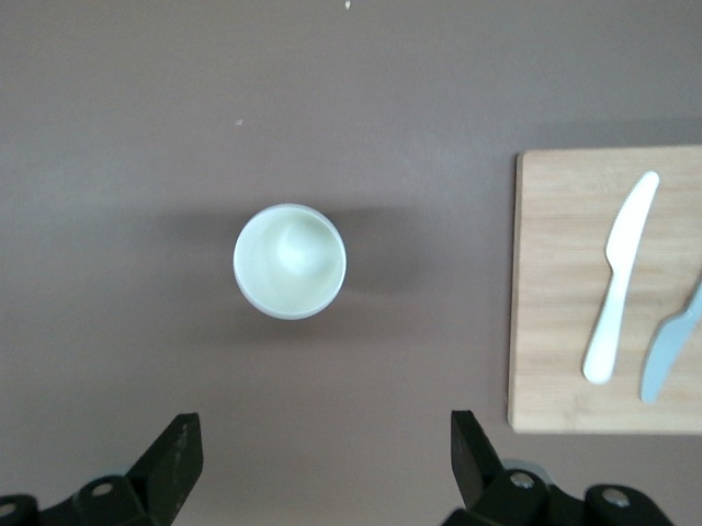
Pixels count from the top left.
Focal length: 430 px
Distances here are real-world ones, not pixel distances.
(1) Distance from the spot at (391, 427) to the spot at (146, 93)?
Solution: 0.357 meters.
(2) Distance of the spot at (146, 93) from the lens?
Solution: 0.351 meters.
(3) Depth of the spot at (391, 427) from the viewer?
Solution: 0.382 meters.
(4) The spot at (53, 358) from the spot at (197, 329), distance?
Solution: 0.143 meters.
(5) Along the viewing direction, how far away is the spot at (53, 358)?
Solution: 0.390 meters.
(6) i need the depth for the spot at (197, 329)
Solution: 0.378 meters.
